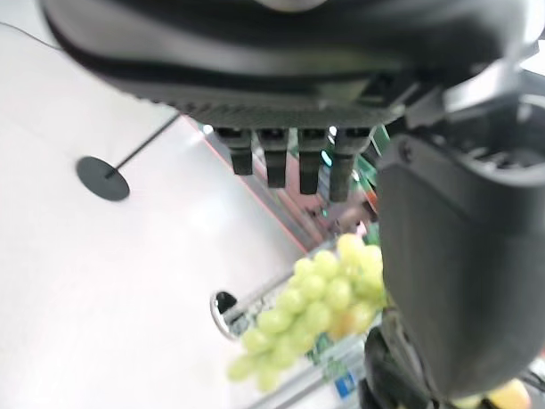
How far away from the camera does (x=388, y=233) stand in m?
0.079

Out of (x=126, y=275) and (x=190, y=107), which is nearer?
(x=190, y=107)

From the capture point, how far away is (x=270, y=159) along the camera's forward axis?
0.468 feet

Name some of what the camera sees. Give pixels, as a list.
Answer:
- green grapes (313, 302)

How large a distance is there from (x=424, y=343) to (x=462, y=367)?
1.1cm

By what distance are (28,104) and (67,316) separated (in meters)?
0.942

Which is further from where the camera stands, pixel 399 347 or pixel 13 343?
pixel 13 343

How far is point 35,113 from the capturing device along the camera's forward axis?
1204 millimetres

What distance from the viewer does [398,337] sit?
151 mm

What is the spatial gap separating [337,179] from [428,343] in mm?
86

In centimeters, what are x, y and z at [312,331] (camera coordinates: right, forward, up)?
(3.1, 20.7, -10.0)

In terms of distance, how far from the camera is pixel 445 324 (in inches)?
2.71

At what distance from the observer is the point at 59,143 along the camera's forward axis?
1.222 metres

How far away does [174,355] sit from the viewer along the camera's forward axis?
1036mm

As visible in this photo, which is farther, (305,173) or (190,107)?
(305,173)

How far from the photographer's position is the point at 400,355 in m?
0.156

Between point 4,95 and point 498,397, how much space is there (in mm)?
1618

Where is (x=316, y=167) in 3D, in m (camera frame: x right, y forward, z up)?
(0.023, 0.139, 0.020)
